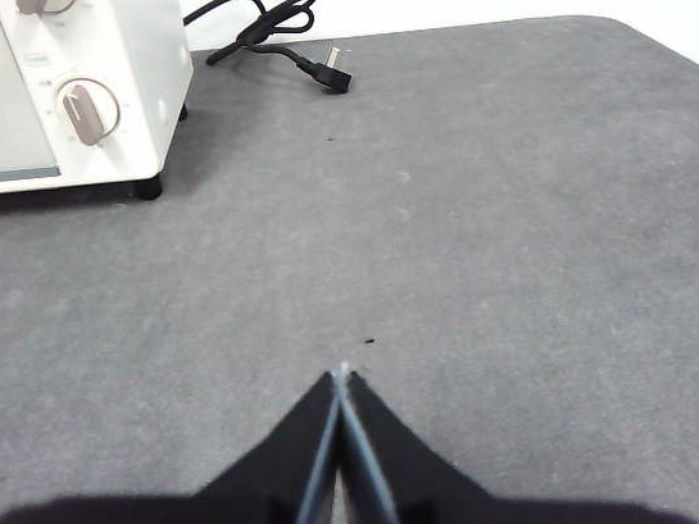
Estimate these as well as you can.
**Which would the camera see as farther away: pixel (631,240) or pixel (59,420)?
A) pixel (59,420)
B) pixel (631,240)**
B) pixel (631,240)

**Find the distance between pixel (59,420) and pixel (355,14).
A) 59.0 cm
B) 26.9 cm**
A) 59.0 cm

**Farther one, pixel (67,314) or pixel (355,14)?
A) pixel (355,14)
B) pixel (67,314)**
A) pixel (355,14)

